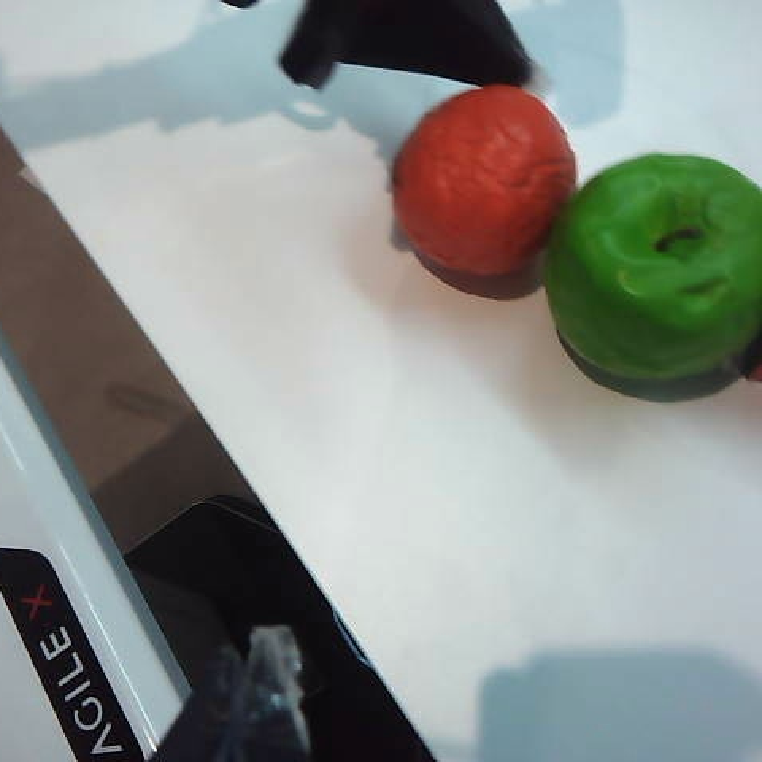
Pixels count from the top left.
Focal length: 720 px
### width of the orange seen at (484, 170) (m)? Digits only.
0.065

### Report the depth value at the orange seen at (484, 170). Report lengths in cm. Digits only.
27.0

